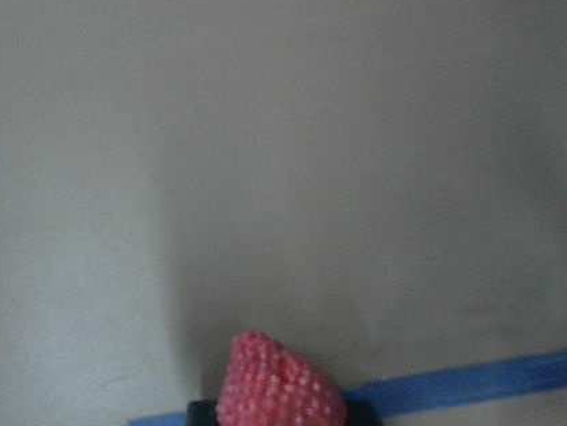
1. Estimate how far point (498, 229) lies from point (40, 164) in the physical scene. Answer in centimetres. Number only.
11.0
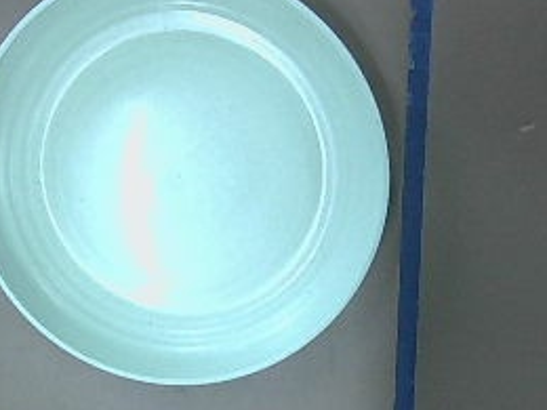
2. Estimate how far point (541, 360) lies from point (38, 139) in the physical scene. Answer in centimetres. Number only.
26.9
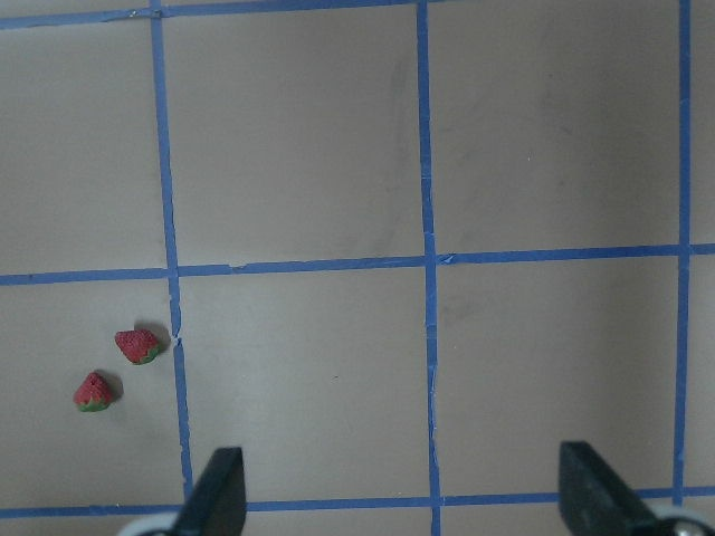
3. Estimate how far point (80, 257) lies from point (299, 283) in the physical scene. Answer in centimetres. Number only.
21.0
